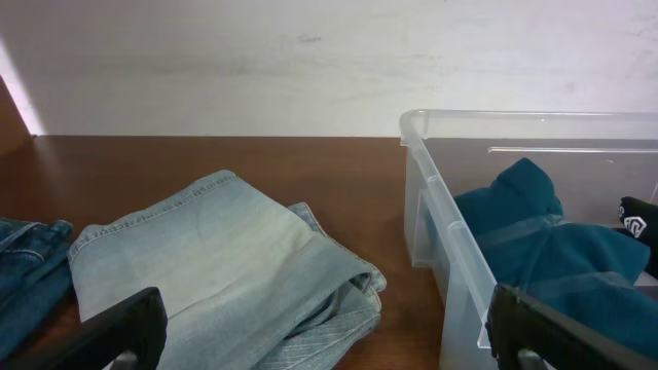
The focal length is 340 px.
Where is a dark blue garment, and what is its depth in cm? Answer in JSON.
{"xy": [35, 273], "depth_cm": 27.9}
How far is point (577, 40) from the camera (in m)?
0.534
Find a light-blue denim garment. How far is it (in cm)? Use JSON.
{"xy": [254, 276], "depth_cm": 28.8}
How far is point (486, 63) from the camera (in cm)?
55.2
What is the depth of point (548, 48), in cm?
54.0
